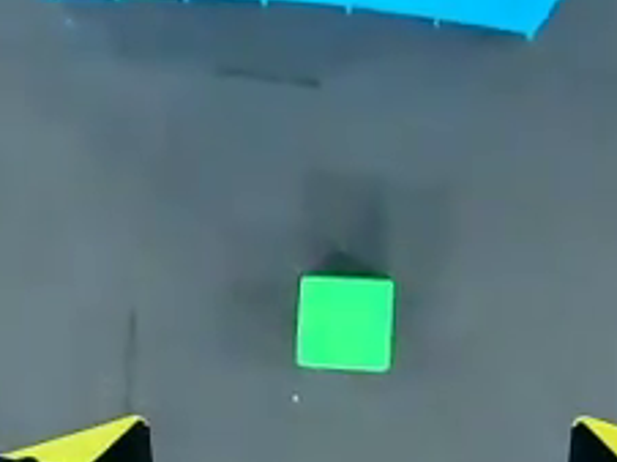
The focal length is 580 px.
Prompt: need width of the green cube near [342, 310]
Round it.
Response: 3 centimeters

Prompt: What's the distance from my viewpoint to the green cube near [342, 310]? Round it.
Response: 18 centimeters

